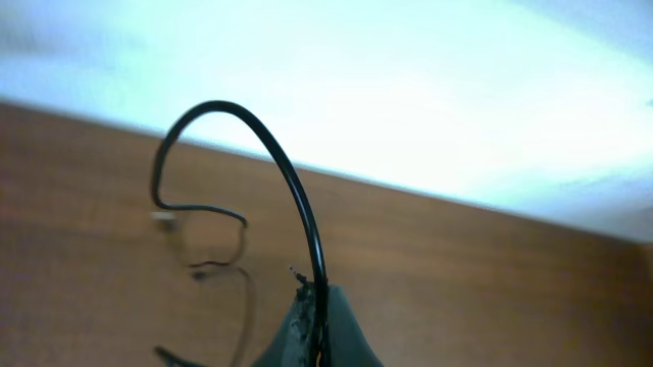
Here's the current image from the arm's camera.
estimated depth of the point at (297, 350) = 2.4 inches
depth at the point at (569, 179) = 21.5 inches
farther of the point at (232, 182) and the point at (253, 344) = the point at (232, 182)
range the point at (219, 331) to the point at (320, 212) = 8.7 inches
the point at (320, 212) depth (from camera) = 21.0 inches
